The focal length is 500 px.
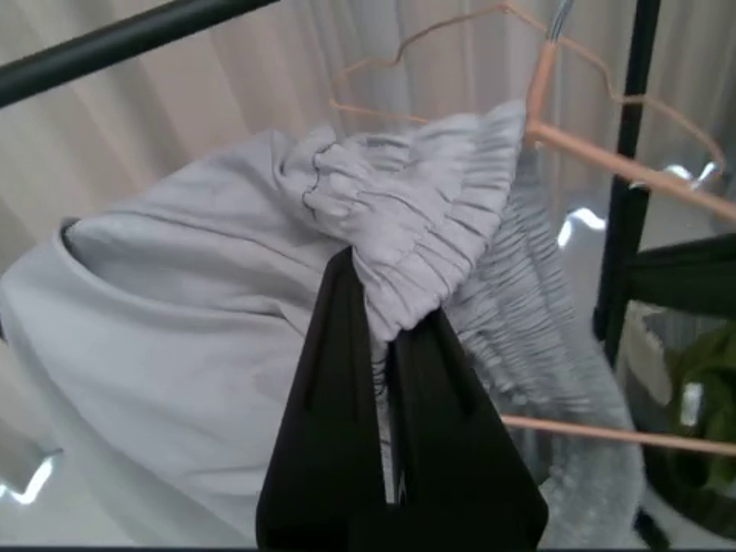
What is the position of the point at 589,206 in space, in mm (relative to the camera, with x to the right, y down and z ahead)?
(741, -235, 1737)

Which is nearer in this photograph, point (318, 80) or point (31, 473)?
point (318, 80)

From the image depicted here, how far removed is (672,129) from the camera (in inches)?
68.32

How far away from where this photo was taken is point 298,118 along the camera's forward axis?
3.872 feet

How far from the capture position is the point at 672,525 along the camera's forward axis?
1.06 m

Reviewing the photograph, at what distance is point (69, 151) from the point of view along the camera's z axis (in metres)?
1.01

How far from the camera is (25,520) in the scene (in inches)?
53.21

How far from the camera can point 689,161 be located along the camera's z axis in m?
1.80

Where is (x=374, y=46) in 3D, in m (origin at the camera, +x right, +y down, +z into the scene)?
(0.015, -0.521, 1.137)

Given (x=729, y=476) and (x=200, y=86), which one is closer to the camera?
(x=729, y=476)

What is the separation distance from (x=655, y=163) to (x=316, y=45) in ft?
4.28

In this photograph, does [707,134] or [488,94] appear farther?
[707,134]

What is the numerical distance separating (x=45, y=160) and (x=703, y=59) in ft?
6.06

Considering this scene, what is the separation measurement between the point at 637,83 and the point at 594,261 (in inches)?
45.46

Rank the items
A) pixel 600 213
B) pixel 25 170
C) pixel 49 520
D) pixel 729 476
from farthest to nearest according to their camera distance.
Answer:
pixel 600 213 → pixel 49 520 → pixel 25 170 → pixel 729 476

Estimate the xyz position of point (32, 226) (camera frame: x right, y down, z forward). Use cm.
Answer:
(-76.3, -11.4, 107.6)

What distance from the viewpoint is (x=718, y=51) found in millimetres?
1594

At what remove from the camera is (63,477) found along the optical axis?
141.4cm

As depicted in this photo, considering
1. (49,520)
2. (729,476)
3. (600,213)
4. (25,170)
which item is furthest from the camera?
(600,213)

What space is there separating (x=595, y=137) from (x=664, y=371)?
973mm

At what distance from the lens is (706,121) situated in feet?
5.60

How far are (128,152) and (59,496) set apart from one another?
1.05 meters

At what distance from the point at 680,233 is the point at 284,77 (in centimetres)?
130.6
